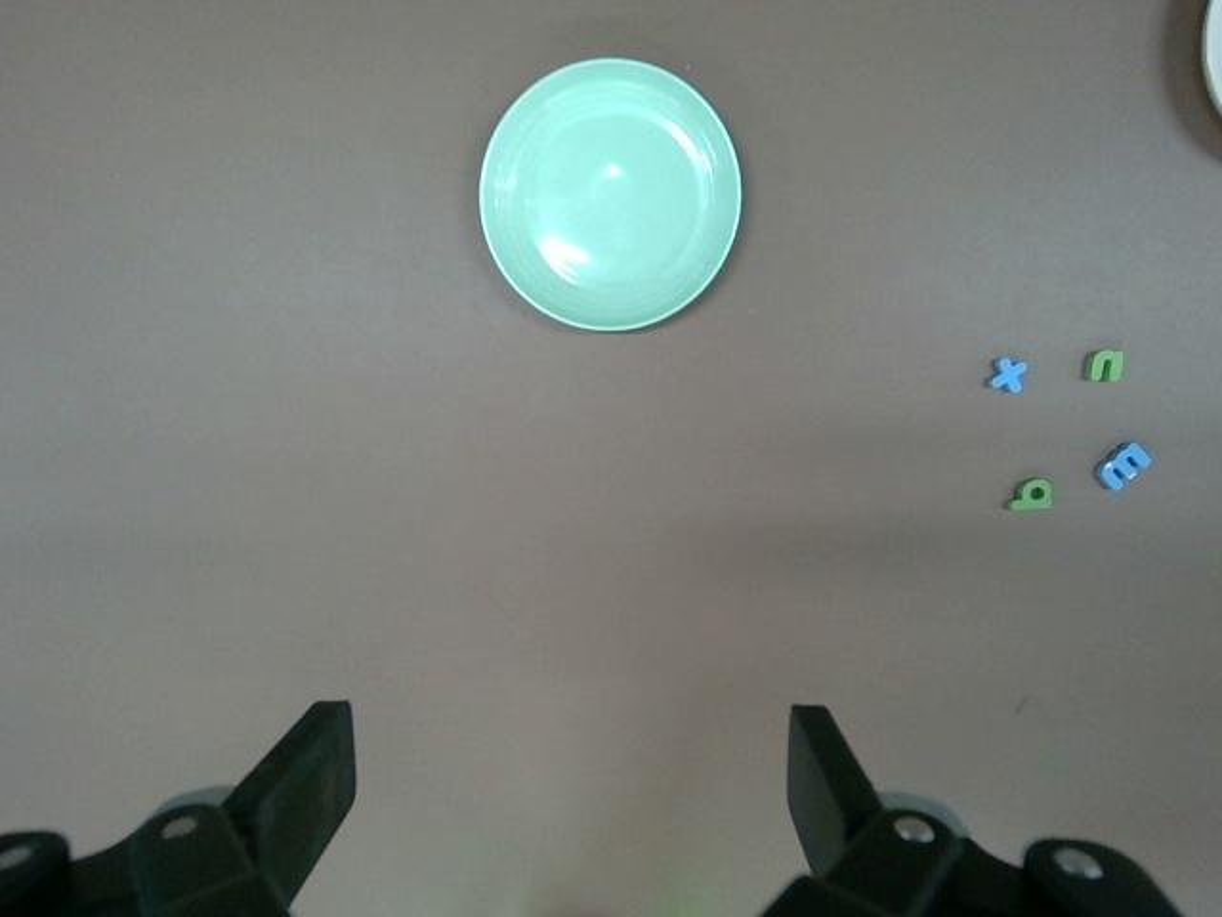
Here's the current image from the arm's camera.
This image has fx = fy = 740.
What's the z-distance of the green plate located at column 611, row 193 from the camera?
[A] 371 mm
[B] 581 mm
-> [B] 581 mm
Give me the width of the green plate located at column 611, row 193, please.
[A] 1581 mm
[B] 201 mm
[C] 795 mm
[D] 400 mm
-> [B] 201 mm
